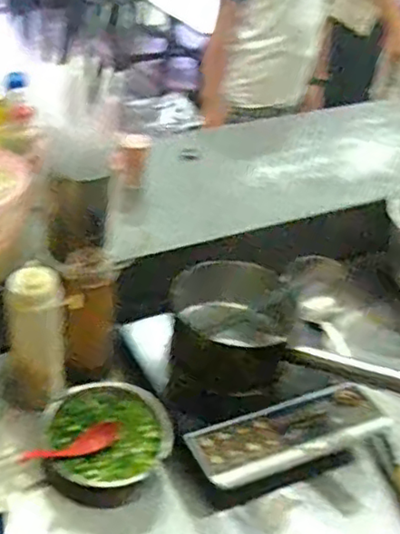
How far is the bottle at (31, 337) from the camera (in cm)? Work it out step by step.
Edges: (33, 264), (35, 410)
Real size ~ 19.5 cm
Size in the image = sqrt((35 - 33)**2 + (410 - 264)**2) = 146 px
Focal length ~ 630 px
Distance = focal length * real size / size in the image = 630 * 19.5 / 146 = 84.1 cm
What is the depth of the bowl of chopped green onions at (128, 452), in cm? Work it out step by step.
Edges: (44, 442), (173, 442)
Real size ~ 16.9 cm
Size in the image = 173 - 44 = 129 px
Distance = focal length * real size / size in the image = 630 * 16.9 / 129 = 82.5 cm
